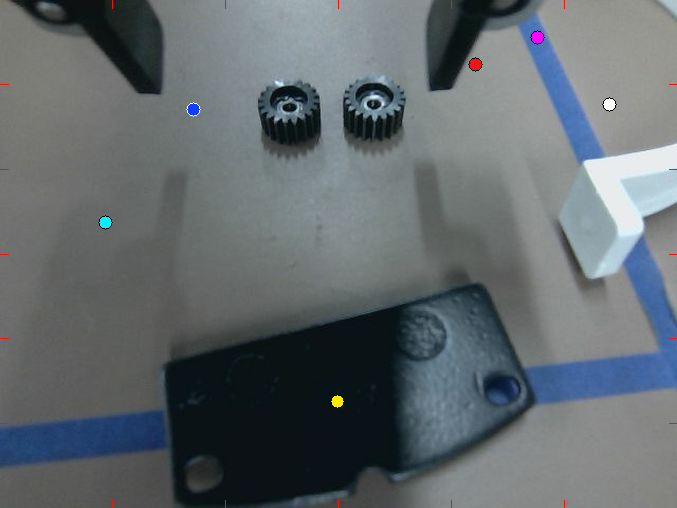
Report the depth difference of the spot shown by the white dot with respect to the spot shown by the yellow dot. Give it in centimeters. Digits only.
5.8

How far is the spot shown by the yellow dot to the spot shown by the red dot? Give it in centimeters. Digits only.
14.0

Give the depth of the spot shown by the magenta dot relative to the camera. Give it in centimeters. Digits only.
19.6

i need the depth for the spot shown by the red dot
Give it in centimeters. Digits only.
19.0

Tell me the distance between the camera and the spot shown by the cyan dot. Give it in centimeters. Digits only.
15.9

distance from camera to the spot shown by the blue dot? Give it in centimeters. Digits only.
18.2

